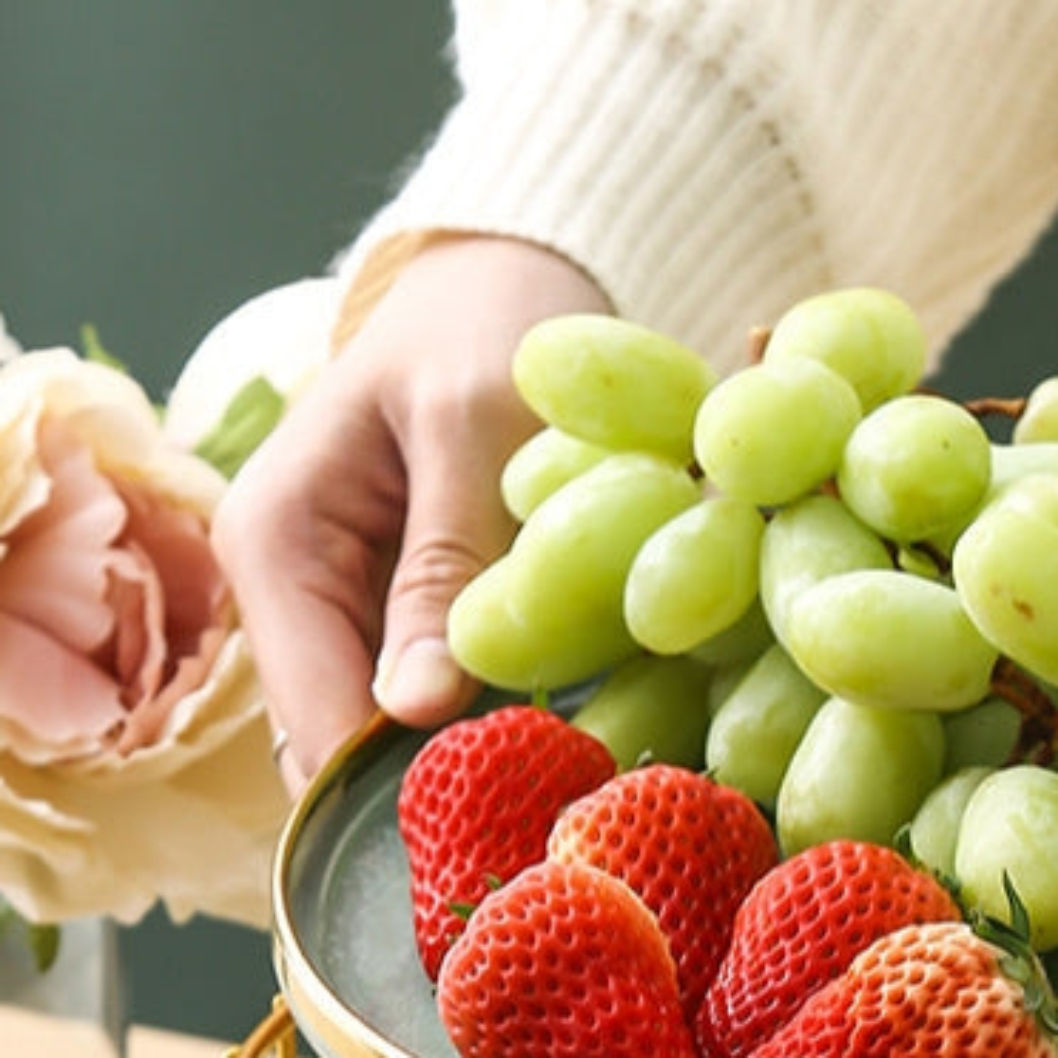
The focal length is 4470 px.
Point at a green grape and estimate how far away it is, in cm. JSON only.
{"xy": [567, 578], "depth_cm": 71.0}
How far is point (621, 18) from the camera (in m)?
0.886
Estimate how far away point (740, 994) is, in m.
0.660
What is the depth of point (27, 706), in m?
0.807
